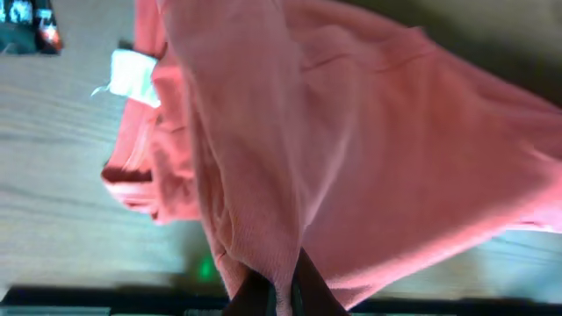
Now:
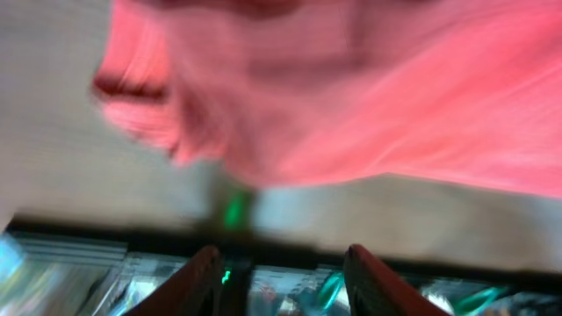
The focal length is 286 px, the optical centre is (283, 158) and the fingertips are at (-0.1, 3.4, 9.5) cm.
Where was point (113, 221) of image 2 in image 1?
[102, 282]
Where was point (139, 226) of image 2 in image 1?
[124, 284]
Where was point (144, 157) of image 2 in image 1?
[133, 221]
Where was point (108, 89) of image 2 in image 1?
[111, 177]
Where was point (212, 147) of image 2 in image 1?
[184, 209]
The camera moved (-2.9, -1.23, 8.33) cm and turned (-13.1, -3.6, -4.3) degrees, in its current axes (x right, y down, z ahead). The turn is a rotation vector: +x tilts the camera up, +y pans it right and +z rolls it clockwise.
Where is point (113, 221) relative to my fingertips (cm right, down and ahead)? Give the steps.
In image 1: (102, 282)
Lens distortion: small
Corrected for the turn = (102, 282) rotated by (13.1, 3.6, 4.3) degrees = (131, 196)
Shift in y = 196 − 221 = -25 px
Pixels from centre = 196 − 158 = 38 px
Depth = (focal length × move down − pixels from centre × move ahead) / shift = (286 × (-1.23) − 38 × 8.33) / (-25) = (-351.78 − 316.54) / (-25) = -668.32 / (-25) = 26.7 cm
Right of the camera ≈ -16.0 cm
Down from the camera ≈ 6.0 cm
Offset = (right, down, depth) − fingertips = (-16.0, 6.0, 26.7) − (-0.1, 3.4, 9.5) = (-15.9, 2.6, 17.2) cm
If I closed now, would that point be between the fingertips? no
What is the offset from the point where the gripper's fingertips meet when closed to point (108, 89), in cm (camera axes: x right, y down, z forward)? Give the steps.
In image 1: (111, 177)
Lens distortion: small
Corrected for the turn = (111, 177) rotated by (13.1, 3.6, 4.3) degrees = (134, 100)
Shift in x = 134 − 108 = 26 px
Pixels from centre = 134 − 283 = -149 px
Depth = (focal length × move right − pixels from centre × move ahead) / shift = (286 × (-2.9) − (-149) × 8.33) / 26 = (-829.4 − (-1241.17)) / 26 = 411.77 / 26 = 15.8 cm
Right of the camera ≈ -9.8 cm
Down from the camera ≈ -3.9 cm
Offset = (right, down, depth) − fingertips = (-9.8, -3.9, 15.8) − (-0.1, 3.4, 9.5) = (-9.7, -7.3, 6.3) cm
If I closed now, would that point be between the fingertips? no
